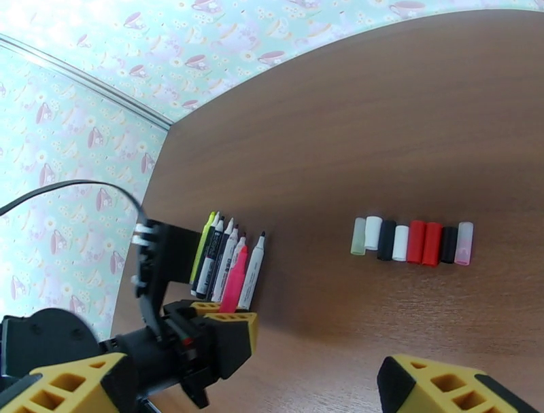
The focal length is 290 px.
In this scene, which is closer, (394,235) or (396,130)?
(394,235)

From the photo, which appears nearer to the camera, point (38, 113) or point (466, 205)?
point (466, 205)

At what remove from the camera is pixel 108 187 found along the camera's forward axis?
0.739 metres

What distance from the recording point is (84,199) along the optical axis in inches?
26.92

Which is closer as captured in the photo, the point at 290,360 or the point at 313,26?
the point at 290,360

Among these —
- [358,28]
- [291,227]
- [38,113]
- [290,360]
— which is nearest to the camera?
[290,360]

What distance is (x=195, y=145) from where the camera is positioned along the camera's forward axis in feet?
2.110

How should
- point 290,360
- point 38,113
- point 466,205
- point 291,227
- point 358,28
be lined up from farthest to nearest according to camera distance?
1. point 38,113
2. point 358,28
3. point 291,227
4. point 290,360
5. point 466,205

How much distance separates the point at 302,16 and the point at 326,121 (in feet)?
0.827

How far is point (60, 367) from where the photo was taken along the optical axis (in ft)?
0.215

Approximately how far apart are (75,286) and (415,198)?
0.817 meters

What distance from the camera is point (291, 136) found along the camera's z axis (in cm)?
41.9

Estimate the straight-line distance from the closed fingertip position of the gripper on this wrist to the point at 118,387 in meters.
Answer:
0.054

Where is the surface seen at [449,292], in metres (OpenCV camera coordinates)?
(0.162, 0.058, 0.208)

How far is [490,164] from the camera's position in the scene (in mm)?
207

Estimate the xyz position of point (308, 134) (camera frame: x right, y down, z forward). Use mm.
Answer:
(61, -132, 394)

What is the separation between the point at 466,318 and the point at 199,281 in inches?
14.16

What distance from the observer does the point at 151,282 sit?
199 millimetres

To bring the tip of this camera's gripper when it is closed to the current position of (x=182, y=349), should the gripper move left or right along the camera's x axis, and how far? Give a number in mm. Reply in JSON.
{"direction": "left", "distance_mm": 64}

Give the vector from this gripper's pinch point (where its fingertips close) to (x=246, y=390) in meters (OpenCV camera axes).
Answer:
(-0.027, 0.156, 0.227)

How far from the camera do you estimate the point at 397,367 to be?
7.9cm

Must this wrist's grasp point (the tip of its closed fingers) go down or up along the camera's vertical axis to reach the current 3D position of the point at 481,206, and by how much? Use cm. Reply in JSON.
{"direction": "up", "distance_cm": 6.7}

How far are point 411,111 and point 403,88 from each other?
1.68 inches

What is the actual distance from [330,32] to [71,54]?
27.15 inches

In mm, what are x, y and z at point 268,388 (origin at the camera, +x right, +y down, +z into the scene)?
(3, 189, 298)

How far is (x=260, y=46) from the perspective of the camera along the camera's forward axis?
0.518 meters
